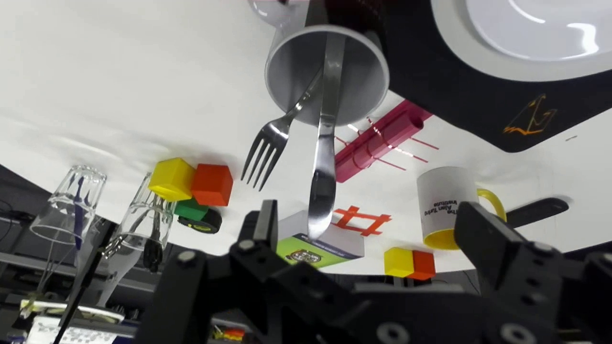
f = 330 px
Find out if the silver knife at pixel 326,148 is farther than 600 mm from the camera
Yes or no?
No
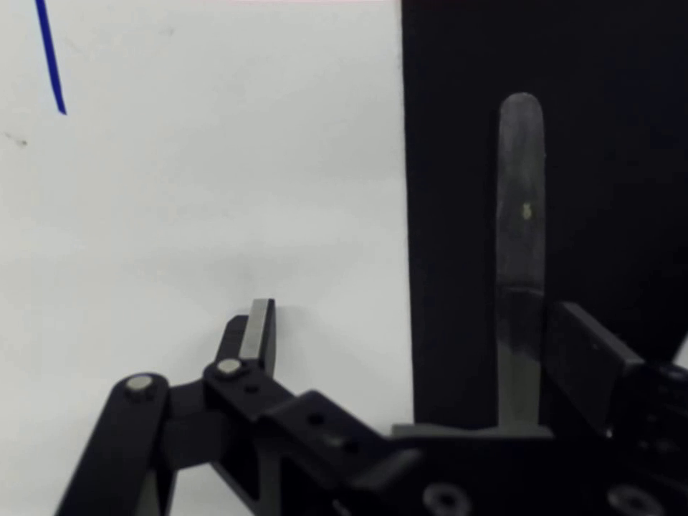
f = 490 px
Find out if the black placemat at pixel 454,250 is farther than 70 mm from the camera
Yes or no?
Yes
